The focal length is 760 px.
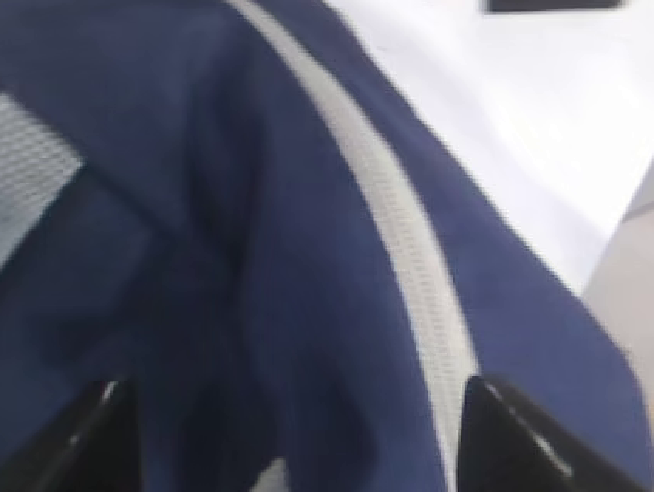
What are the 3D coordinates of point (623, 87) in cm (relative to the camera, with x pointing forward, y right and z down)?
(57.6, 21.8, -11.7)

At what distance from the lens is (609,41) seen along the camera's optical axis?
0.587m

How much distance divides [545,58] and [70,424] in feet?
1.666

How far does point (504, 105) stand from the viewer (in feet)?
1.663

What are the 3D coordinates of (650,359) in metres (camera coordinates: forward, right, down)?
(1.311, 0.536, 0.189)

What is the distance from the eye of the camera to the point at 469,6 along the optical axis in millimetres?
522

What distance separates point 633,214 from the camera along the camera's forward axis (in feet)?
3.448

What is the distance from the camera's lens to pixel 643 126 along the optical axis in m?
0.572

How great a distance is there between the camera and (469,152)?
477 mm

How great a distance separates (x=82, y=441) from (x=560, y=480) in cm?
5.6

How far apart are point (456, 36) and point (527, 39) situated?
0.212ft

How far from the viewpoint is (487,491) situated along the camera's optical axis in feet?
0.351

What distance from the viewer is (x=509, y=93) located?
1.684ft

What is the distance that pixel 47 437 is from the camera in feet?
0.311

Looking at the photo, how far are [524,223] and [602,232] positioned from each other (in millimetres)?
66

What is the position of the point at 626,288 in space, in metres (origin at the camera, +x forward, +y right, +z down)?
(1.180, 0.450, 0.064)

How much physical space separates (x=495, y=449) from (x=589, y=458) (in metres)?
0.013
